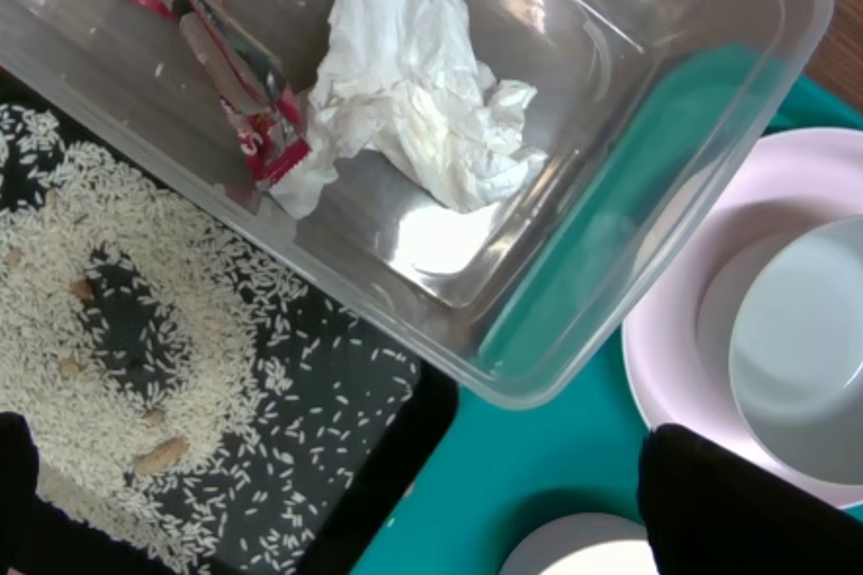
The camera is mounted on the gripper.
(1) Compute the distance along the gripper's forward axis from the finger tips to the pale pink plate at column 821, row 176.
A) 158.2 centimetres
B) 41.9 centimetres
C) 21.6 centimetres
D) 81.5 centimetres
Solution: C
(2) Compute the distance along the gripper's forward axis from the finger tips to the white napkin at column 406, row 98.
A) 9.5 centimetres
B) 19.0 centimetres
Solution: B
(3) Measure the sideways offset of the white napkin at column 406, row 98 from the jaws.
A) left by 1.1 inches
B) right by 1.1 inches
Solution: B
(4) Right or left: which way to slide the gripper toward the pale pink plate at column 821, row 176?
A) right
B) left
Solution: A
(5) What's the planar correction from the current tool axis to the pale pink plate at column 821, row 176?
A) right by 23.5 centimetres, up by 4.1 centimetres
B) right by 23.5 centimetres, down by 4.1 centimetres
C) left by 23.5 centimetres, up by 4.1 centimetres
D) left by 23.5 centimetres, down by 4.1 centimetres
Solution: B
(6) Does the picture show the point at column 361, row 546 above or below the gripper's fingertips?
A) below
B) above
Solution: A
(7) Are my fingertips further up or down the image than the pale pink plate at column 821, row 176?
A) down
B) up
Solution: A
